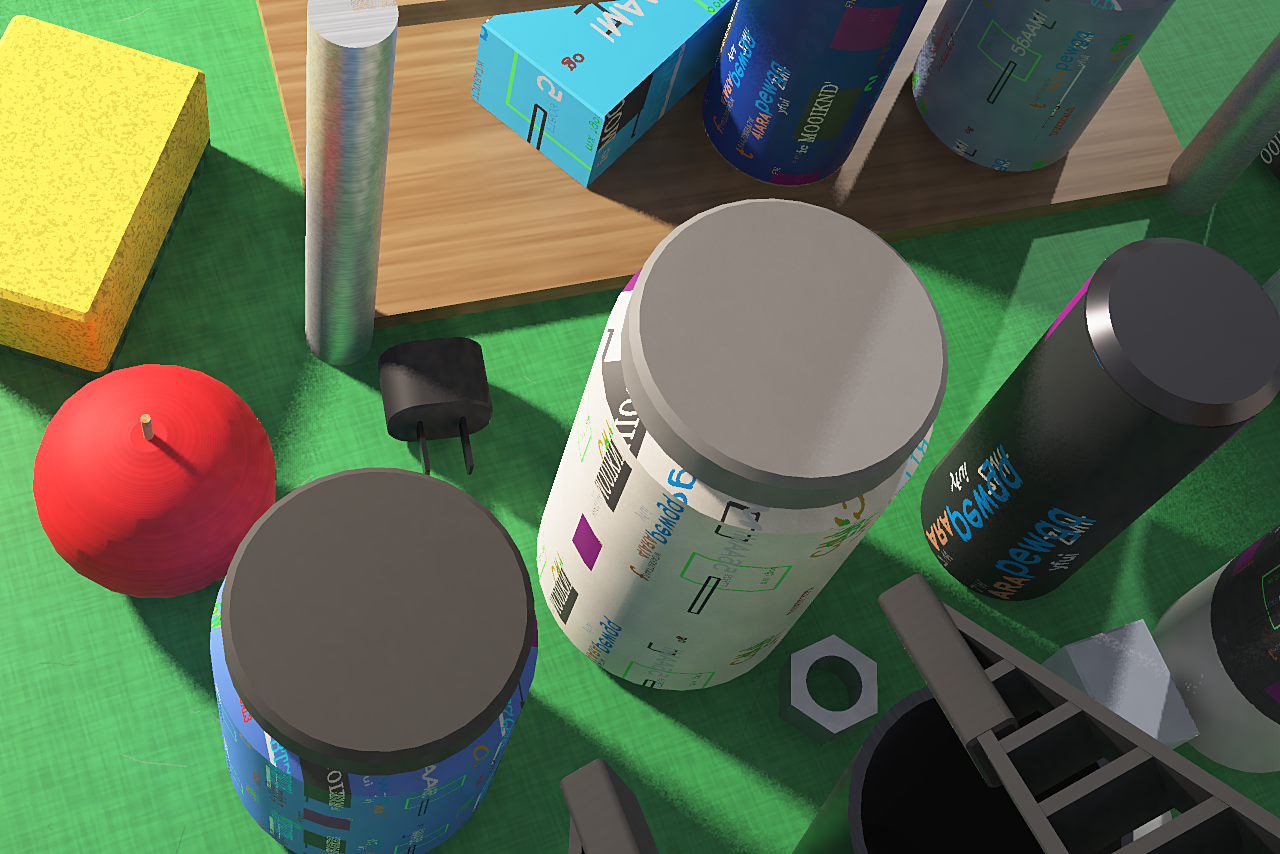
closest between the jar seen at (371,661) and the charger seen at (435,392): the jar
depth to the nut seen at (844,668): 19.7 inches
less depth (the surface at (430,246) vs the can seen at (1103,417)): the can seen at (1103,417)
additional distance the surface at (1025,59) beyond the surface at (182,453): 3.7 inches
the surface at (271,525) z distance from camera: 15.0 inches
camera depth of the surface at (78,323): 18.6 inches
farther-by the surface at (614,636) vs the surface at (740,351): 3.5 inches
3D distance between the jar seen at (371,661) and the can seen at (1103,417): 7.4 inches
